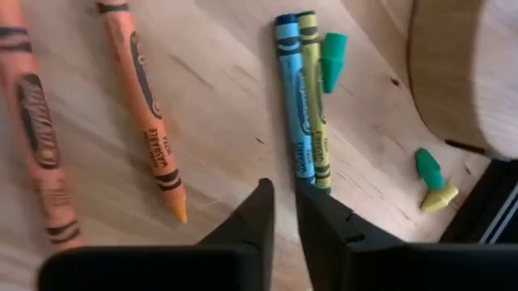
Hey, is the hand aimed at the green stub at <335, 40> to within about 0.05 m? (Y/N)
N.
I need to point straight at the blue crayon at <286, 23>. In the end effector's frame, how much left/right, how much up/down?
The gripper should go 0.002 m left and 0.064 m up.
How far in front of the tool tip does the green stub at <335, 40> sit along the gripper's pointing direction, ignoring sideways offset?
The green stub at <335, 40>: 0.023 m.
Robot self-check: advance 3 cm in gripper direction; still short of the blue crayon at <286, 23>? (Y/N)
N.
